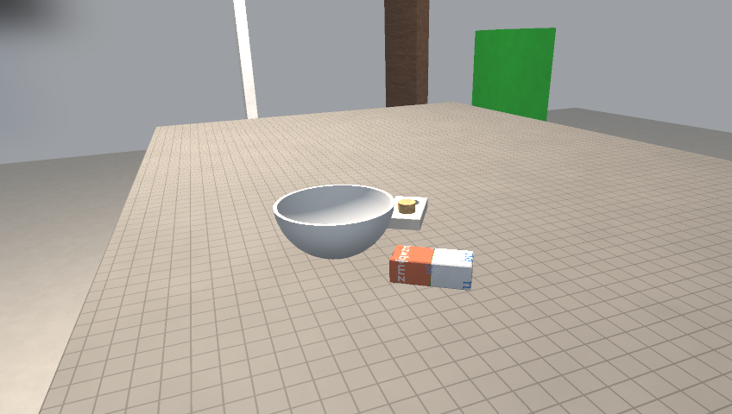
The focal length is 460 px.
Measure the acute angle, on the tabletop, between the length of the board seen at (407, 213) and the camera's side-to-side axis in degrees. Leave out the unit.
76
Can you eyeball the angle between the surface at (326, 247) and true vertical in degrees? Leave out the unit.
31
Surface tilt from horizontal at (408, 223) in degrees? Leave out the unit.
89
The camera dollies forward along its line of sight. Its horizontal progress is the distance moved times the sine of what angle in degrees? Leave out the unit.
70
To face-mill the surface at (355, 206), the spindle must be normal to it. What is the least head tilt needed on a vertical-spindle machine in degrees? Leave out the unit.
63
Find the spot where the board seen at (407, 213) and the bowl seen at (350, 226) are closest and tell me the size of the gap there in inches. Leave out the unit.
0.7
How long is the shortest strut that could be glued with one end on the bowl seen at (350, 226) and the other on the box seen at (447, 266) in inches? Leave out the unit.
0.7
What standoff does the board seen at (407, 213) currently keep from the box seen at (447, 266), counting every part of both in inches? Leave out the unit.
2.9
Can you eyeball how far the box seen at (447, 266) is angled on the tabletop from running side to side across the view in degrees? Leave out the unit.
15
